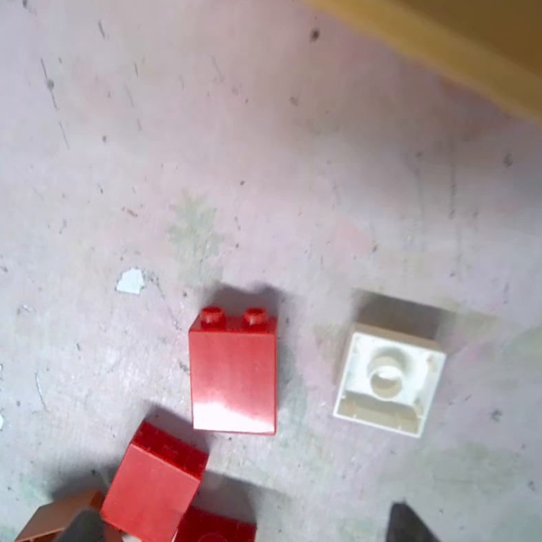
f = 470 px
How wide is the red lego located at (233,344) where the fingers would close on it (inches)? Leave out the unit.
1.3
